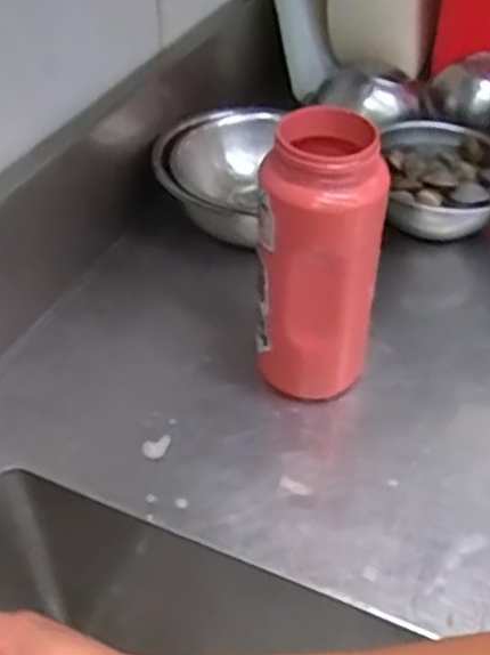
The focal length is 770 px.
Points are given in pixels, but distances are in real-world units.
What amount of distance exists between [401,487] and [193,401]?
0.207 m

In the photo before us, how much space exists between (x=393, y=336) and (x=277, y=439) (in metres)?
0.188

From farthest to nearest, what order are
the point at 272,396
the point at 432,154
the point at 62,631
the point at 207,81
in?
the point at 207,81
the point at 432,154
the point at 272,396
the point at 62,631

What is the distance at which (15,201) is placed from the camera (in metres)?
0.856

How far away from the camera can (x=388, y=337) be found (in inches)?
30.89

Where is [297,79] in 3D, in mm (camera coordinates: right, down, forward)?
(74, -343, 1066)

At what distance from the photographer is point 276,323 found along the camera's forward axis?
67.1 cm

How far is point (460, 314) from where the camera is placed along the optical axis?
83.7 cm

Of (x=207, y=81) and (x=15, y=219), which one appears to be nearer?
(x=15, y=219)

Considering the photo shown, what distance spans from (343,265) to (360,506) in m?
0.207

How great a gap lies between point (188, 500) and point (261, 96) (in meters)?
0.662

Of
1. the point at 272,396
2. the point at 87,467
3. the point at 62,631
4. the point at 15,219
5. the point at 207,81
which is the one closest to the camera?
the point at 62,631

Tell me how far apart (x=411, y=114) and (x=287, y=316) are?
442 millimetres

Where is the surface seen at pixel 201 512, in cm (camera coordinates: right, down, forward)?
(-3.6, 15.1, 62.5)

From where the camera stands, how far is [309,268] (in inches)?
23.83

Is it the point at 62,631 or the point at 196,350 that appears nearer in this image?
the point at 62,631

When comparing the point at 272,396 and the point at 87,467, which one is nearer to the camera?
the point at 87,467

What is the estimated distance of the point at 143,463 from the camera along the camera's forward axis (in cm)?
66.5

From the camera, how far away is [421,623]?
1.844 feet

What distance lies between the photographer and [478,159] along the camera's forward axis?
91.7 cm

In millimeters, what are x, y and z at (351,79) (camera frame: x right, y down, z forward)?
(134, -310, 960)

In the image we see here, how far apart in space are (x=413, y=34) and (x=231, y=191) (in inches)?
13.72

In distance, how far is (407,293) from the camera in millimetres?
864
